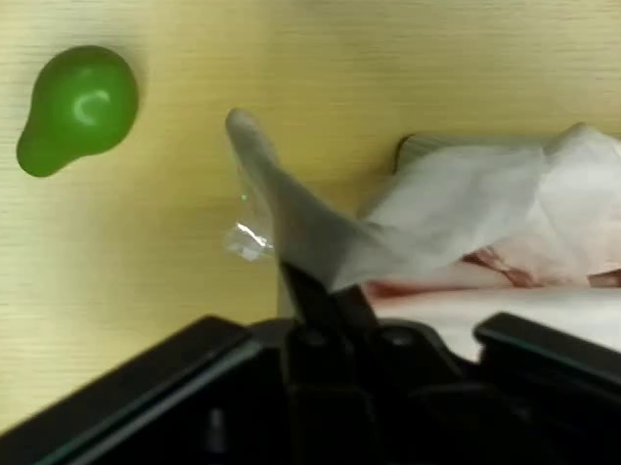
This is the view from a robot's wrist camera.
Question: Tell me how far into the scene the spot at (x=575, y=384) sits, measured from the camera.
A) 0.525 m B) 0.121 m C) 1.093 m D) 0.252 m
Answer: B

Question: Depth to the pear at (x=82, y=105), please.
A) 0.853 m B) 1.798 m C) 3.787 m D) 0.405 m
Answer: D

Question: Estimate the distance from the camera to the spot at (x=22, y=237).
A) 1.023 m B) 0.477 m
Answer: B

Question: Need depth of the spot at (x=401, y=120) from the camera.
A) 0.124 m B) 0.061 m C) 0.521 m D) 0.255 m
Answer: C

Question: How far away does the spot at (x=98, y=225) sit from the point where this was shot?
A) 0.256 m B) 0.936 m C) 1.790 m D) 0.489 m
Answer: D

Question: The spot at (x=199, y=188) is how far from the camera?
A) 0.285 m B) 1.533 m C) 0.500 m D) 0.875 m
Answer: C

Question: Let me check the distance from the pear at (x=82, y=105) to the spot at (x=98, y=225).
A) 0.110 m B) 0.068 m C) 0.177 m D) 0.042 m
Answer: A

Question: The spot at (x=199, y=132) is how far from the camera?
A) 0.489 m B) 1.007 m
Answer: A

